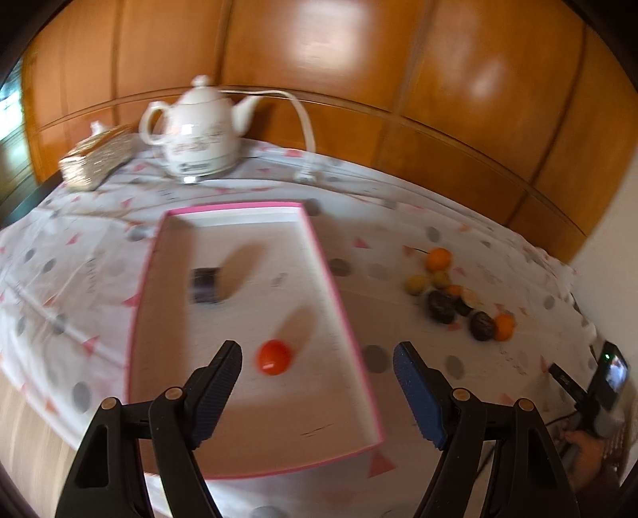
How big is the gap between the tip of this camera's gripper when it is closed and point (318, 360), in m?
0.085

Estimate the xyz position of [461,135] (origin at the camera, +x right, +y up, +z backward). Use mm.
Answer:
(296, 290, -374)

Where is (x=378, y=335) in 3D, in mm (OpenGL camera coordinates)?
(63, -59, -241)

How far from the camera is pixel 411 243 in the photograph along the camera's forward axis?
1.213ft

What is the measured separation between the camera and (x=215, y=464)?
13.1 cm

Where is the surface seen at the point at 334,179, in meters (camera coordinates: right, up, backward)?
(0.033, 0.190, -0.450)

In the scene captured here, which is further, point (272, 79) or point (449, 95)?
point (272, 79)

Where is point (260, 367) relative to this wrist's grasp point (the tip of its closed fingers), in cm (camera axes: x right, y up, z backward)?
(-4.4, -3.5, -4.9)

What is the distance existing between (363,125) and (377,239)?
254mm

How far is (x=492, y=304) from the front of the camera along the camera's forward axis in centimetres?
32.1

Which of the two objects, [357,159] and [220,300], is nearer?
[220,300]

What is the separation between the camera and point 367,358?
22.1 centimetres

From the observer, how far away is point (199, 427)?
61mm

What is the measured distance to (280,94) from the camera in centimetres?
38.3

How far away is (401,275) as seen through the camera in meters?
0.313

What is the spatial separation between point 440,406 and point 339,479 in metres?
0.140

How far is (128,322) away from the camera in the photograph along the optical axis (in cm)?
18.9

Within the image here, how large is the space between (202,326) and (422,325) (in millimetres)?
235

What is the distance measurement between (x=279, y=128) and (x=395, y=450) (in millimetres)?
554

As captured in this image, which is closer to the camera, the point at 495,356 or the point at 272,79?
the point at 495,356

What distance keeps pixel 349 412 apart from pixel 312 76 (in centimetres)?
52.4

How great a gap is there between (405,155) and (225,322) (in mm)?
458

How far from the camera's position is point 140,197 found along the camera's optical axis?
0.316 meters

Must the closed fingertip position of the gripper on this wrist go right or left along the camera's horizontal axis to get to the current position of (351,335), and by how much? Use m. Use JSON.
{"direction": "right", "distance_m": 0.028}

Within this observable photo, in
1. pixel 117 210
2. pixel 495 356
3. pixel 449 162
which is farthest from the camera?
pixel 449 162

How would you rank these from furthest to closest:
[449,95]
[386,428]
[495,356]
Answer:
1. [449,95]
2. [495,356]
3. [386,428]

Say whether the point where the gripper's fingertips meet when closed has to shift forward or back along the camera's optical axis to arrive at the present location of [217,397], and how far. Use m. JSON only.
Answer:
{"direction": "back", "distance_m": 0.052}
